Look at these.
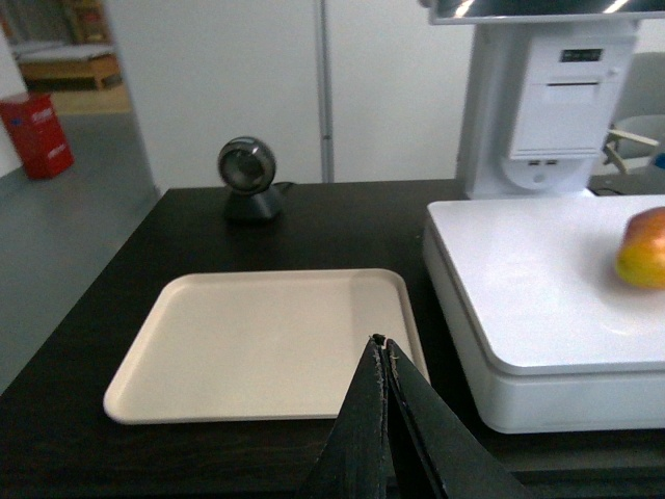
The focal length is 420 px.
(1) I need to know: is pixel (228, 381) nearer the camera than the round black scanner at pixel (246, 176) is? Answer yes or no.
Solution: Yes.
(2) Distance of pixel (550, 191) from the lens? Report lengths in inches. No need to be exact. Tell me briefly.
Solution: Its depth is about 24 inches.
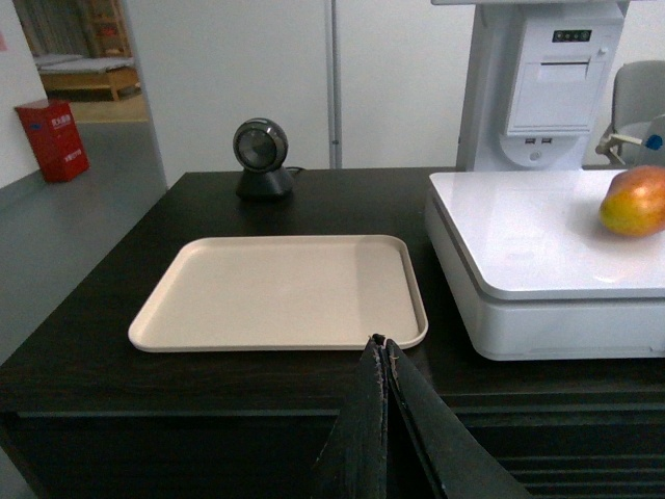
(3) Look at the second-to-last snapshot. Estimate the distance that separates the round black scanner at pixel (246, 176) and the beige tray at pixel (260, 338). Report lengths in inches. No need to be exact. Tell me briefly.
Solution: Somewhere around 12 inches.
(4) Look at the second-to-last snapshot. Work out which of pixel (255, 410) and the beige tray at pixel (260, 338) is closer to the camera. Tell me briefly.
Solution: Pixel (255, 410) is closer to the camera.
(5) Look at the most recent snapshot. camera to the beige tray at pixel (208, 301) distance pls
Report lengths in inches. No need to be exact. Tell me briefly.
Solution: Its depth is about 19 inches.
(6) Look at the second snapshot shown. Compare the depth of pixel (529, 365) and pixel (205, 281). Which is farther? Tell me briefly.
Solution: I'd go with pixel (205, 281).
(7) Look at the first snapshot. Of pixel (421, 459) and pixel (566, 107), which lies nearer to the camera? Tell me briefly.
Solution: That's pixel (421, 459).
